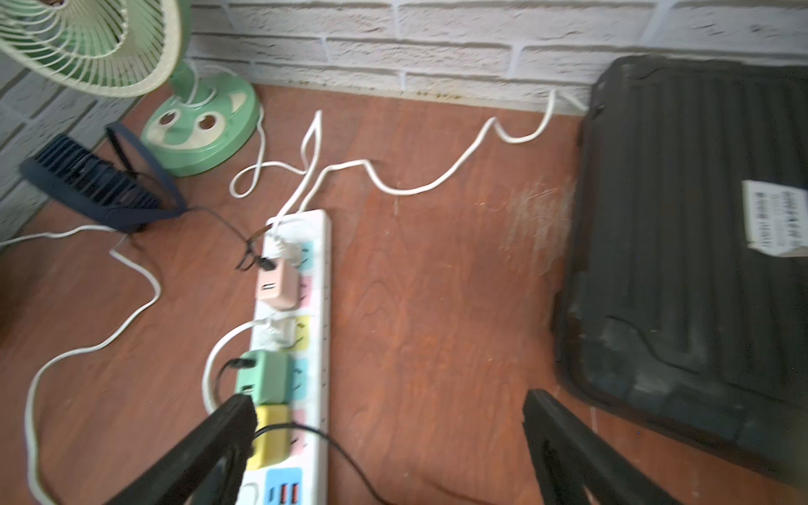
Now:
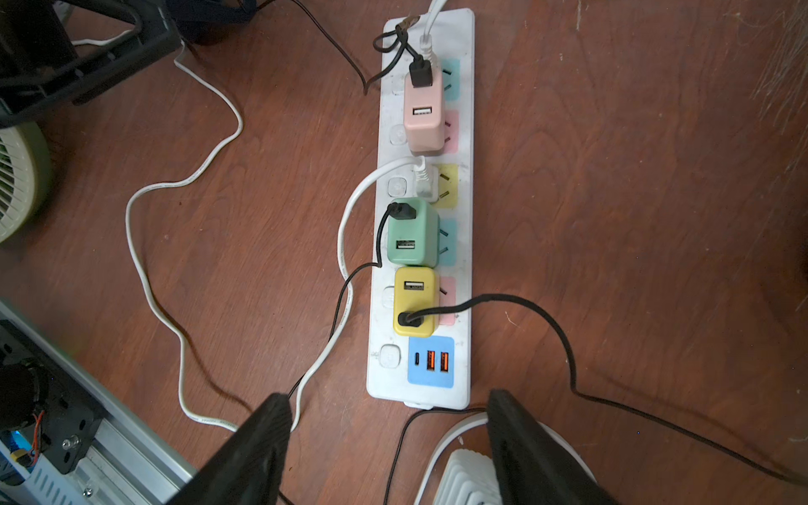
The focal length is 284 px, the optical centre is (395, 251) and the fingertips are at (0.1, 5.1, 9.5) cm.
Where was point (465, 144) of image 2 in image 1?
[316, 300]
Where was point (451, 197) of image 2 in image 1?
[305, 341]
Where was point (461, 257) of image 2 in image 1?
[310, 390]
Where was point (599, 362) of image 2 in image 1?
[430, 471]
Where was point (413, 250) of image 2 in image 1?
[252, 392]
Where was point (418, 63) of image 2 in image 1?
[259, 260]
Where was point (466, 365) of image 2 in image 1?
[313, 494]
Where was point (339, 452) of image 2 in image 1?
out of view
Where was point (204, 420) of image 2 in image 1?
out of view
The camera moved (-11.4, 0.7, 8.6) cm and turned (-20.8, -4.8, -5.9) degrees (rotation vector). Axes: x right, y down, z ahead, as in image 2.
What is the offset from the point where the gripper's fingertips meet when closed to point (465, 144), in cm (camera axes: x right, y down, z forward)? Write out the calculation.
Same point in image 1: (316, 300)
Lens distortion: small
With the camera's turn undone = (316, 300) rotated by (20.8, 4.8, 5.9) degrees = (342, 189)
Shift in x = 342 - 465 = -123 px
Pixels from centre = 342 - 395 = -53 px
Depth = (focal length * move right - pixels from centre * move ahead) / shift = (284 * (-11.4) - (-53) * 8.6) / (-123) = (-3237.6 - (-455.8)) / (-123) = -2781.8 / (-123) = 22.6 cm
Right of the camera ~ 5.6 cm
Down from the camera ~ -7.9 cm
Offset = (right, down, depth) - fingertips = (5.6, -7.9, 22.6) - (0.1, 5.1, 9.5) = (5.5, -13.0, 13.1) cm
Between the fingers? no
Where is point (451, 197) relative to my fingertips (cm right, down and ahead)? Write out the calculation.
Same point in image 1: (305, 341)
Lens distortion: small
With the camera's turn undone = (305, 341) rotated by (20.8, 4.8, 5.9) degrees = (331, 227)
Shift in x = 331 - 451 = -120 px
Pixels from centre = 331 - 395 = -64 px
Depth = (focal length * move right - pixels from centre * move ahead) / shift = (284 * (-11.4) - (-64) * 8.6) / (-120) = (-3237.6 - (-550.4)) / (-120) = -2687.2 / (-120) = 22.4 cm
Right of the camera ~ 4.5 cm
Down from the camera ~ -4.0 cm
Offset = (right, down, depth) - fingertips = (4.5, -4.0, 22.4) - (0.1, 5.1, 9.5) = (4.4, -9.1, 12.9) cm
Between the fingers? no
